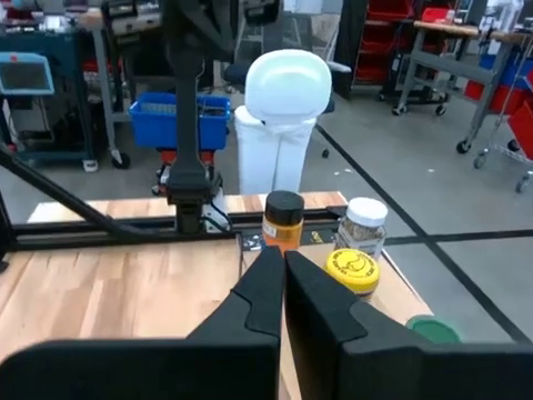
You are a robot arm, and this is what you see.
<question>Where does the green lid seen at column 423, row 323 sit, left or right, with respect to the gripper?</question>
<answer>Confirmed: right.</answer>
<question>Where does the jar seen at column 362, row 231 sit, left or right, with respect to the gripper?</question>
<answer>Confirmed: right.</answer>
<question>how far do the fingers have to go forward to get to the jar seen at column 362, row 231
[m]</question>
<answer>0.279 m from the fingertips.</answer>
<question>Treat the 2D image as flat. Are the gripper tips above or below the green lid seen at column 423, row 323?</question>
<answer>In the 2D image, the gripper tips are above the green lid seen at column 423, row 323.</answer>
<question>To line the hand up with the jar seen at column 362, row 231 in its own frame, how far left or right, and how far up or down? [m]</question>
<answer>The alignment correction needed for the jar seen at column 362, row 231 in the gripper's own frame is 0.118 m right and 0.120 m down.</answer>
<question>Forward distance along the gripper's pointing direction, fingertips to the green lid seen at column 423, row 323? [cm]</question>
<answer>Still 12.7 cm.</answer>
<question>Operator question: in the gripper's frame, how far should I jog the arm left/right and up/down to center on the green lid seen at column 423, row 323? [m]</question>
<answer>It's 0.122 m right and 0.126 m down in the gripper's frame.</answer>
